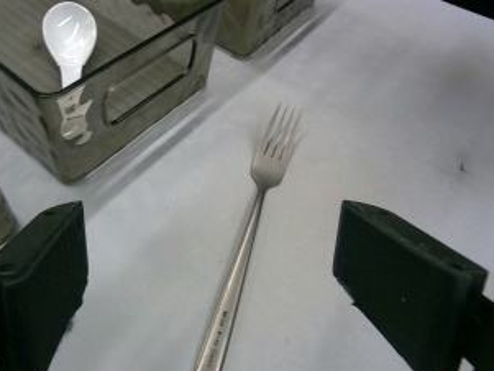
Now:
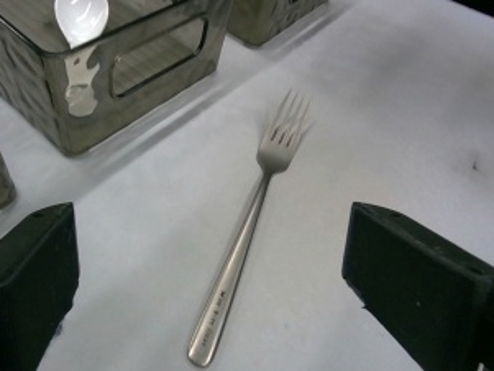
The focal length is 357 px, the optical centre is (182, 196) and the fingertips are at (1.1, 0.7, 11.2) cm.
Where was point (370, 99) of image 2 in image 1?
[358, 105]
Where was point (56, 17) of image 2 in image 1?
[45, 40]
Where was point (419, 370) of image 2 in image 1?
[405, 364]
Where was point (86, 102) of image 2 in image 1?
[80, 133]
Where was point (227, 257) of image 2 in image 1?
[227, 276]
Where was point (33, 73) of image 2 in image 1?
[28, 109]
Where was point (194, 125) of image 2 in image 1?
[188, 143]
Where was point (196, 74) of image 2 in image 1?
[187, 90]
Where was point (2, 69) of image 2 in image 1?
out of view
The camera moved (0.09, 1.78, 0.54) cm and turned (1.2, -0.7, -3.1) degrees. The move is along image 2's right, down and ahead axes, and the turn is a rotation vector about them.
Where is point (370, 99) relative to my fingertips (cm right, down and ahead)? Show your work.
Same point in image 1: (358, 105)
Lens distortion: small
With the camera's turn undone = (358, 105) rotated by (-1.2, 0.7, 3.1) degrees = (367, 122)
Parallax in y = 122 - 99 = 23 px
Pixels from centre = 122 - 196 = -74 px
Depth = (focal length · move down - pixels from centre · move ahead) / parallax = (357 · 1.78 - (-74) · 0.54) / 23 = (635.46 - (-39.96)) / 23 = 675.42 / 23 = 29.4 cm
Right of the camera ≈ 15.7 cm
Down from the camera ≈ -8.1 cm
Offset = (right, down, depth) - fingertips = (15.7, -8.1, 29.4) - (1.1, 0.7, 11.2) = (14.6, -8.8, 18.2) cm
Between the fingers? no
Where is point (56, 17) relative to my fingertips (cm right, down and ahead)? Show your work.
Same point in image 1: (45, 40)
Lens distortion: small
With the camera's turn undone = (45, 40) rotated by (-1.2, 0.7, 3.1) degrees = (59, 43)
Parallax in y = 43 - 17 = 26 px
Pixels from centre = 43 - 196 = -153 px
Depth = (focal length · move down - pixels from centre · move ahead) / parallax = (357 · 1.78 - (-153) · 0.54) / 26 = (635.46 - (-82.62)) / 26 = 718.08 / 26 = 27.6 cm
Right of the camera ≈ -9.8 cm
Down from the camera ≈ -14.0 cm
Offset = (right, down, depth) - fingertips = (-9.8, -14.0, 27.6) - (1.1, 0.7, 11.2) = (-10.9, -14.7, 16.4) cm
Between the fingers? no
